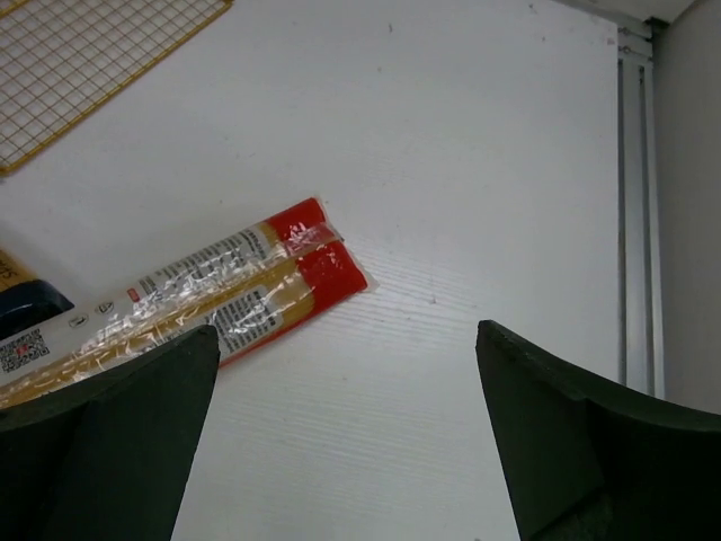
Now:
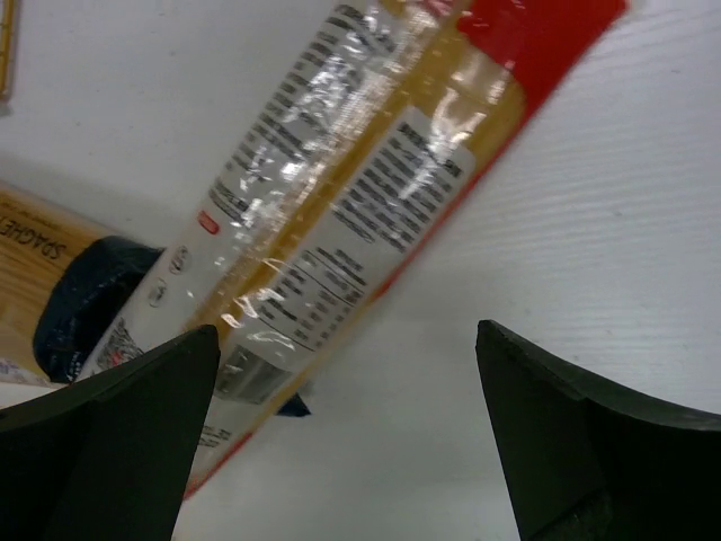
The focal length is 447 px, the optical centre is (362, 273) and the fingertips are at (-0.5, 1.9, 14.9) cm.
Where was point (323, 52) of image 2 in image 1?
[232, 244]
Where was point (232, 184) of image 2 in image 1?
[158, 282]
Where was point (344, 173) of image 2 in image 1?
[217, 301]
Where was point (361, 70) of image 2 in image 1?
[246, 260]
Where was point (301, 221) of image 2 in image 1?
[185, 314]
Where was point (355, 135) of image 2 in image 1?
[231, 286]
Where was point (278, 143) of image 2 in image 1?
[192, 273]
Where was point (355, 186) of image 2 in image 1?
[221, 309]
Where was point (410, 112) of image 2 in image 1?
[261, 287]
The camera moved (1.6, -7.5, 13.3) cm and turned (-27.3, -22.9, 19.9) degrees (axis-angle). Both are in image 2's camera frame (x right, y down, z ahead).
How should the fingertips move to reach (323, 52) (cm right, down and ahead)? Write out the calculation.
Match in image 1: (232, 244)
Lens distortion: small
Corrected for the turn = (232, 244) rotated by (27.3, 22.9, -19.9) degrees = (366, 34)
Shift in x = 366 − 323 = 43 px
Pixels from centre = 366 − 362 = 4 px
Depth = (focal length × move right − pixels from centre × move ahead) / shift = (447 × 1.6 − 4 × 13.3) / 43 = (715.2 − 53.2) / 43 = 662 / 43 = 15.4 cm
Right of the camera = (x − centre x) × depth / focal length = (323 − 362) × 15.4 / 447 = -1.3 cm
Down from the camera = (y − centre y) × depth / focal length = (52 − 273) × 15.4 / 447 = -7.6 cm
From the fingertips = (right, down, depth) − fingertips = (-1.3, -7.6, 15.4) − (-0.5, 1.9, 14.9) = (-0.8, -9.5, 0.5) cm
Between the fingers? no
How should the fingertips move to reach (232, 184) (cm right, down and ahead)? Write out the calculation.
Match in image 1: (158, 282)
Lens distortion: small
Corrected for the turn = (158, 282) rotated by (27.3, 22.9, -19.9) degrees = (319, 106)
Shift in x = 319 − 232 = 87 px
Pixels from centre = 319 − 362 = -43 px
Depth = (focal length × move right − pixels from centre × move ahead) / shift = (447 × 1.6 − (-43) × 13.3) / 87 = (715.2 − (-571.9)) / 87 = 1287.1 / 87 = 14.8 cm
Right of the camera = (x − centre x) × depth / focal length = (232 − 362) × 14.8 / 447 = -4.3 cm
Down from the camera = (y − centre y) × depth / focal length = (184 − 273) × 14.8 / 447 = -2.9 cm
From the fingertips = (right, down, depth) − fingertips = (-4.3, -2.9, 14.8) − (-0.5, 1.9, 14.9) = (-3.8, -4.8, -0.1) cm
Between the fingers? no
